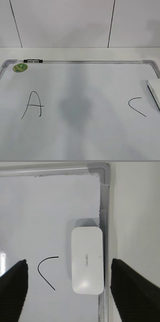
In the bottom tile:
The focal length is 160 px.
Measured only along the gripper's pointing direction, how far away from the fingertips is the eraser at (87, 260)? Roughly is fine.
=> 19cm.
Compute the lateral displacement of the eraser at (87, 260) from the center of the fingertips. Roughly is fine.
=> Should be 4cm to the right.
